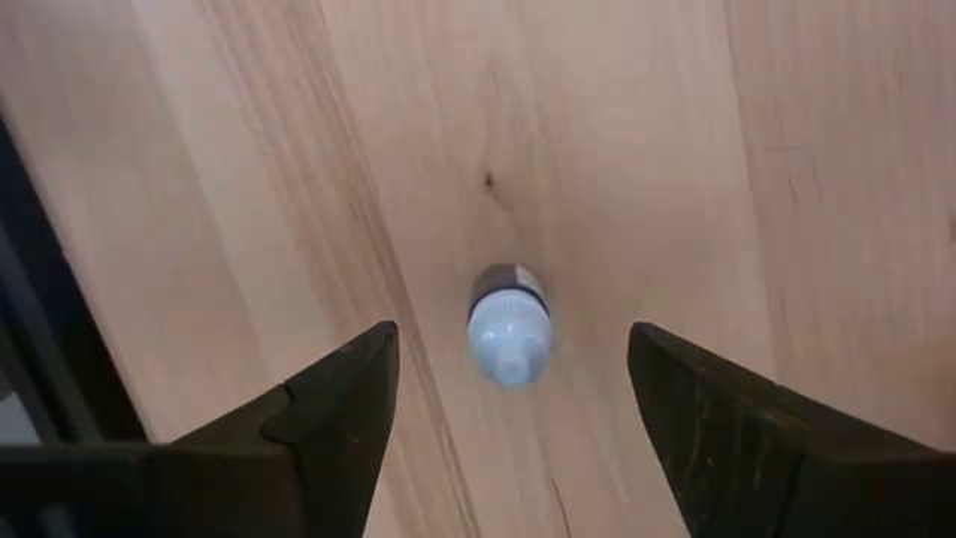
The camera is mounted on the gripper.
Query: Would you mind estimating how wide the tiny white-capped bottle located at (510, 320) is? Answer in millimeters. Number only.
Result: 17
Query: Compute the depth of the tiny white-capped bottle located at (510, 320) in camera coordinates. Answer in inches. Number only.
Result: 3.9
